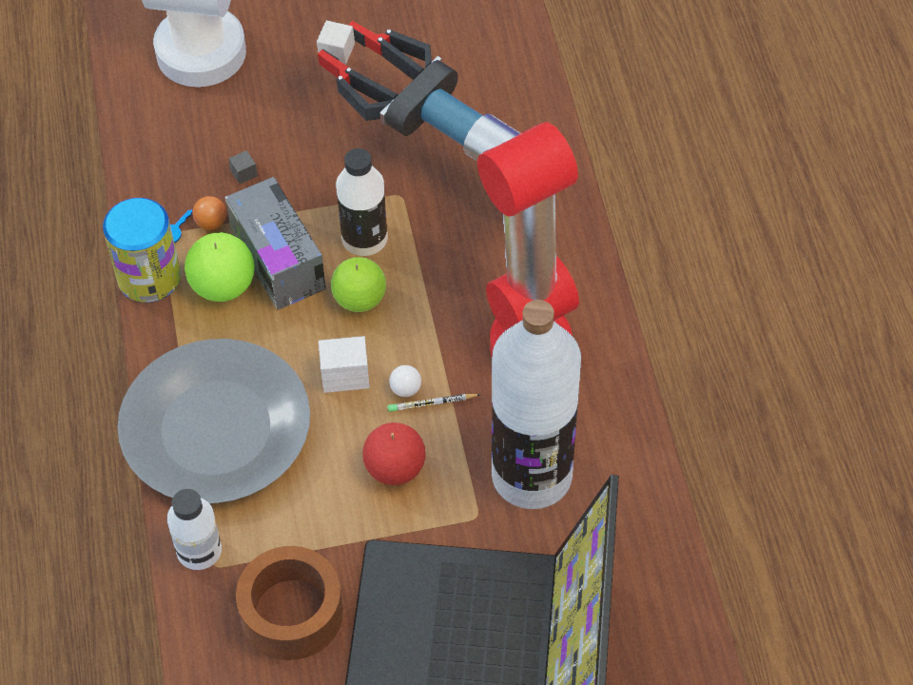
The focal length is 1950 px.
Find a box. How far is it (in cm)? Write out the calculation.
Pixel: (277, 243)
Edge pixels: (244, 189), (307, 296)
Span in the image = √((307 - 244)² + (296 - 189)²) = 124 px
True span ≈ 14.5 cm
Distance from the camera = focal length × true span / span in the image = 1950 × 14.5 / 124 = 228.0 cm
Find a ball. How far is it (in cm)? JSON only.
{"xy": [209, 213], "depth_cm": 228.6}
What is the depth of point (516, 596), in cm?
203.3
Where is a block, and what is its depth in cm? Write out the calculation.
Pixel: (343, 364)
Edge pixels: (341, 339), (346, 390)
Span in the image = √((346 - 341)² + (390 - 339)²) = 51 px
True span ≈ 5.9 cm
Distance from the camera = focal length × true span / span in the image = 1950 × 5.9 / 51 = 225.6 cm
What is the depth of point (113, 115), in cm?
241.7
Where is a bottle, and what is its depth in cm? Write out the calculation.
Pixel: (534, 409)
Edge pixels: (491, 403), (576, 405)
Span in the image = √((576 - 491)² + (405 - 403)²) = 85 px
True span ≈ 8.5 cm
Distance from the camera = focal length × true span / span in the image = 1950 × 8.5 / 85 = 195.0 cm
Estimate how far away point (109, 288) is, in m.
3.384
